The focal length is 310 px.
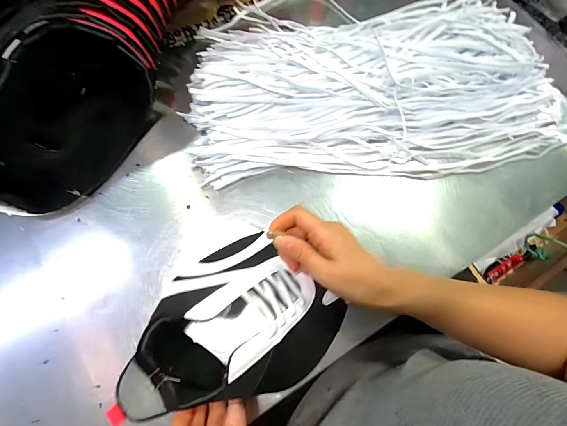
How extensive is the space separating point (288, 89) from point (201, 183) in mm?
170

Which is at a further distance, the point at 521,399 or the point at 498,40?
the point at 498,40

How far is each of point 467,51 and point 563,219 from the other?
40.6 cm

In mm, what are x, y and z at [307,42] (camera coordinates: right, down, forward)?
(34, -244, 433)

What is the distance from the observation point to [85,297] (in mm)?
372

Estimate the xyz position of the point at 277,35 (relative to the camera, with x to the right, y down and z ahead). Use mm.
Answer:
(-8, -260, 445)

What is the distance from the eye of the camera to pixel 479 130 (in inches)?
16.46

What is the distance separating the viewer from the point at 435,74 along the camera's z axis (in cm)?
40.9

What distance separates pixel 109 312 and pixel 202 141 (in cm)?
23.5

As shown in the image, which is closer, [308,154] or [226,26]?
[308,154]

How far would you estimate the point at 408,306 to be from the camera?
0.288m

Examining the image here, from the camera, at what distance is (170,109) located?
0.444 metres

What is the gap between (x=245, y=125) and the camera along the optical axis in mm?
407

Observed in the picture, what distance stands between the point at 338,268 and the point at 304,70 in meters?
0.279

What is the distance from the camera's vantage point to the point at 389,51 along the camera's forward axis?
408mm

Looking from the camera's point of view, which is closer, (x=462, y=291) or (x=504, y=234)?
(x=462, y=291)

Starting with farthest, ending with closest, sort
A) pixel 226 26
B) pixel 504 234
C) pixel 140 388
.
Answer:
pixel 226 26, pixel 504 234, pixel 140 388

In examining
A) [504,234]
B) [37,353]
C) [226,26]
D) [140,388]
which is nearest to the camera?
[140,388]

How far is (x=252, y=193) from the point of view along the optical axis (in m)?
0.407

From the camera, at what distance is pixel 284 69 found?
41.8 cm

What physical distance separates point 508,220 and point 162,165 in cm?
47.4

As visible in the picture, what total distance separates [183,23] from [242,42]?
102 millimetres

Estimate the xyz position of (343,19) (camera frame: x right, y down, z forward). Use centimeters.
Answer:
(9.7, -31.5, 48.8)
